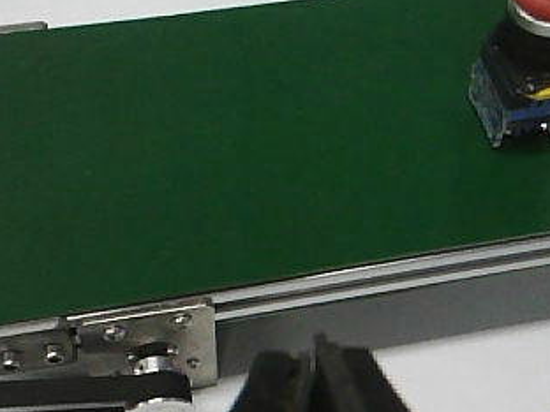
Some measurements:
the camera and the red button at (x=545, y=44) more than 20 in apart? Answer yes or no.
No
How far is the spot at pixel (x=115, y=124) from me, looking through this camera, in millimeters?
363 mm
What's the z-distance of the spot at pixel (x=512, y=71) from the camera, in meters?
0.320 m
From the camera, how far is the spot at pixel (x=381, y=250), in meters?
0.324 m
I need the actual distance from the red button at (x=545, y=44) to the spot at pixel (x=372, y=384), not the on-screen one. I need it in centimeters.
22.9 cm
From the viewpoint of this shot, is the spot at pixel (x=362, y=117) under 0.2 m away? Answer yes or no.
No
